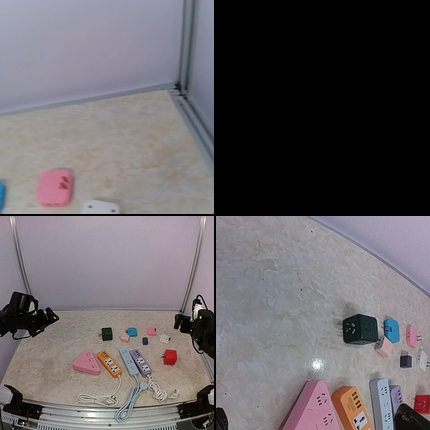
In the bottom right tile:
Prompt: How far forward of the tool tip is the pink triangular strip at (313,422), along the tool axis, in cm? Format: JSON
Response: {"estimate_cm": 13.4}

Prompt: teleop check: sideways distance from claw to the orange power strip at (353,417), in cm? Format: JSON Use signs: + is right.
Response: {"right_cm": 9.1}

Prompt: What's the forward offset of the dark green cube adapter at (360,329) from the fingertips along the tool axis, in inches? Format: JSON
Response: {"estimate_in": 11.0}

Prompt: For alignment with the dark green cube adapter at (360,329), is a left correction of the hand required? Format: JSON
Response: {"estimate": false}

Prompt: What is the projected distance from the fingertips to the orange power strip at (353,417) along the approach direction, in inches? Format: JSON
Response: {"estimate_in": 6.8}

